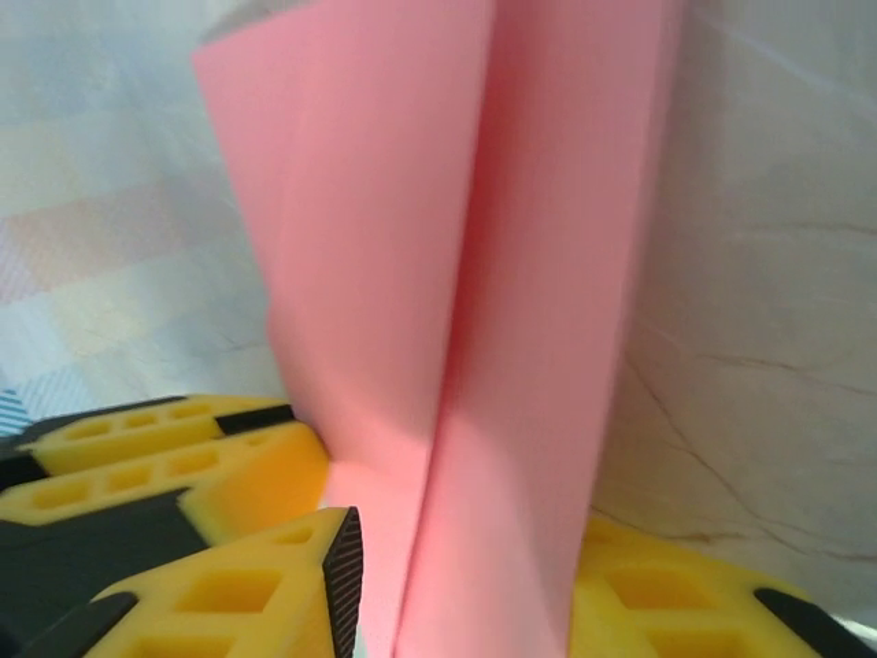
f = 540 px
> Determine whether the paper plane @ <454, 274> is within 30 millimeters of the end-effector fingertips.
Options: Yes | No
No
